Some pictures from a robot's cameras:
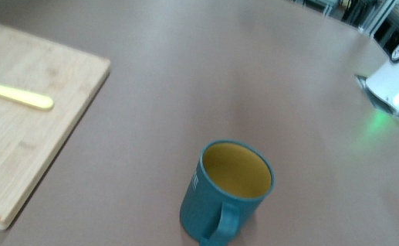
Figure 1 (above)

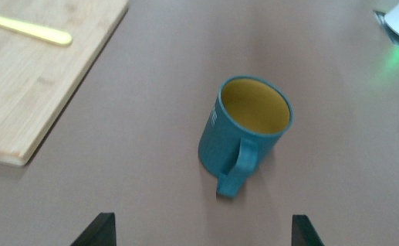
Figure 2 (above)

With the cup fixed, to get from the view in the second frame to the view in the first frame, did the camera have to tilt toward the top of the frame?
yes

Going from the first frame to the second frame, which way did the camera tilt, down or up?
down

